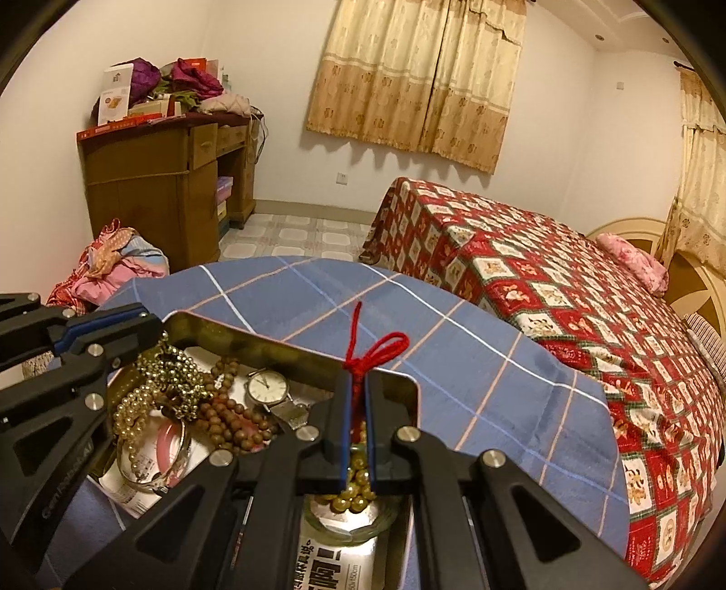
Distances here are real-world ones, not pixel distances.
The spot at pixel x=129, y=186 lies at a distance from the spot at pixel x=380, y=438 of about one hundred twenty-five centimetres.
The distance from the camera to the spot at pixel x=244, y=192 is one hundred sixty-nine centimetres.
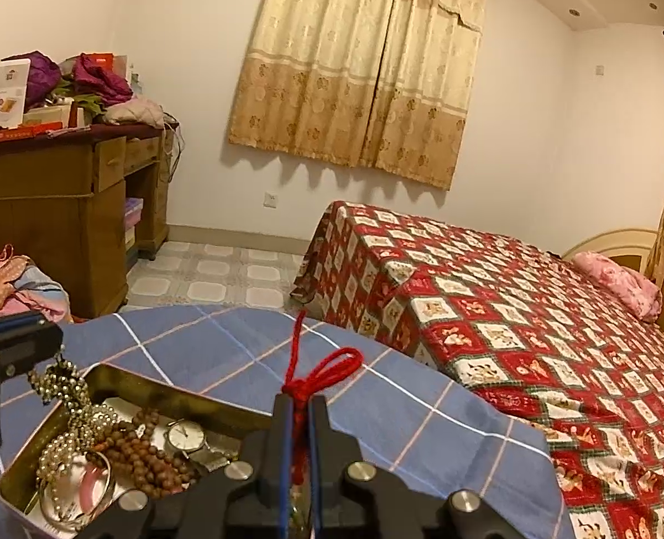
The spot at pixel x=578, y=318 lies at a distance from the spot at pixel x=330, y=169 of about one hundred seventy-five centimetres.
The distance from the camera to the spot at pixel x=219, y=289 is one hundred seventy centimetres.
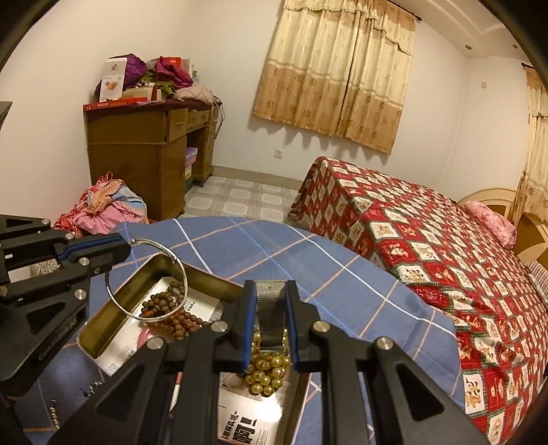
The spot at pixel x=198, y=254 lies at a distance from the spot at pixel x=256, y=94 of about two hundred centimetres.
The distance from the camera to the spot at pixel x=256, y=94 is one hundred seventy-three centimetres.
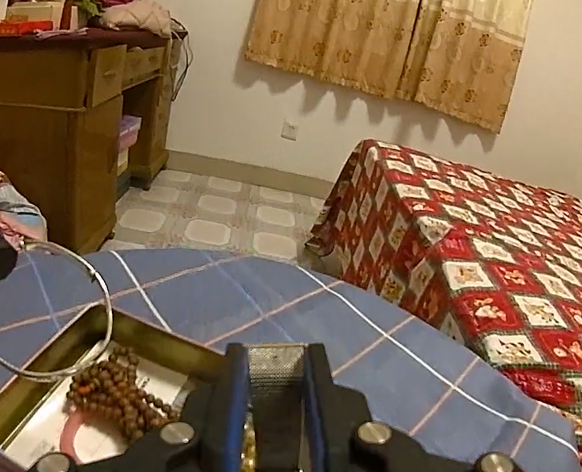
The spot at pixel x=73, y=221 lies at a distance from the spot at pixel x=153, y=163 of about ninety-three centimetres.
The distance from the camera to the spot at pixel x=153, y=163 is two hundred one centimetres.
